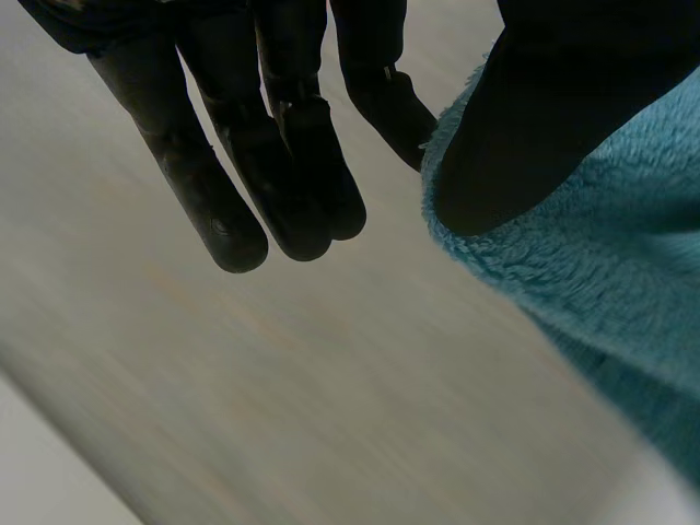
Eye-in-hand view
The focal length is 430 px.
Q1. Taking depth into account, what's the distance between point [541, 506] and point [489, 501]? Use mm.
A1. About 56 millimetres

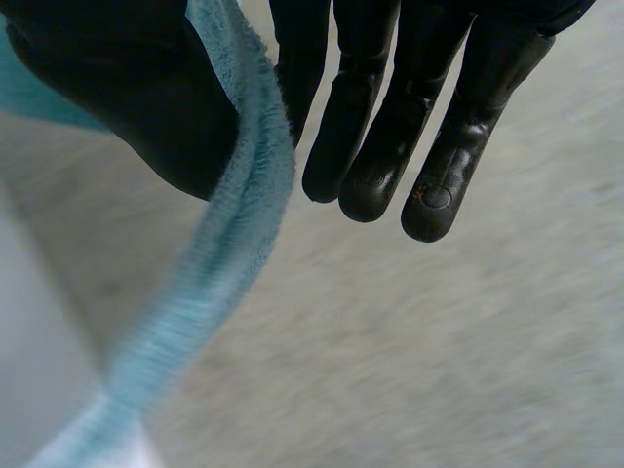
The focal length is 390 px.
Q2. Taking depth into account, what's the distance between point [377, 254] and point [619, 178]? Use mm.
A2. About 405 millimetres

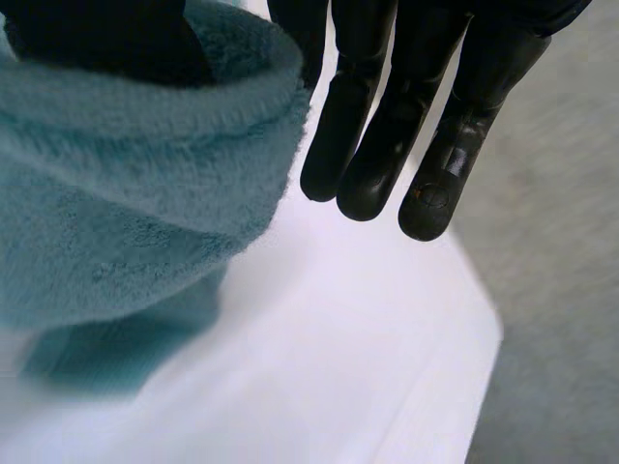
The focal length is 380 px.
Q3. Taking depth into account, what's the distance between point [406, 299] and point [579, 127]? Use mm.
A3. About 379 millimetres

